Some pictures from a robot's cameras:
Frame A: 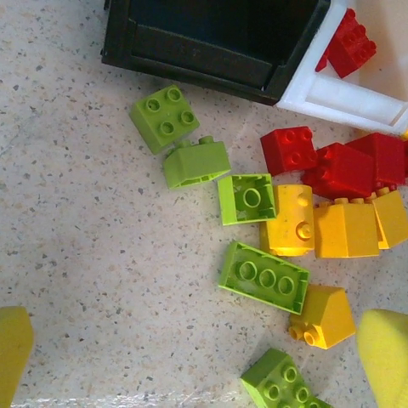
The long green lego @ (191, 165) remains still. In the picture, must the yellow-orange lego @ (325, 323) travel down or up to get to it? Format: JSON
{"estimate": "up"}
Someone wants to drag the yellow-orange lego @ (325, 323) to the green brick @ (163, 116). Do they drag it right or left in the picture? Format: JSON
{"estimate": "left"}
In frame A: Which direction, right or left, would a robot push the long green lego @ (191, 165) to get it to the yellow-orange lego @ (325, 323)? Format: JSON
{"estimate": "right"}
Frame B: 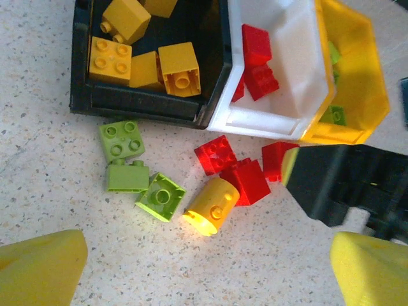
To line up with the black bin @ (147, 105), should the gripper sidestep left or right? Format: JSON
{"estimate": "left"}
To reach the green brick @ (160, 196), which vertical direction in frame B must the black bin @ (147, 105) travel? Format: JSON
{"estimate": "down"}
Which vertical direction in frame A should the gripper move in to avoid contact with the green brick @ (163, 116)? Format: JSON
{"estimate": "down"}
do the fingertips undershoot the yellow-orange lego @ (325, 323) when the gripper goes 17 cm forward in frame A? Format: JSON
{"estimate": false}
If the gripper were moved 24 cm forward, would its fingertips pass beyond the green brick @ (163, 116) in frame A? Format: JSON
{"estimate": true}
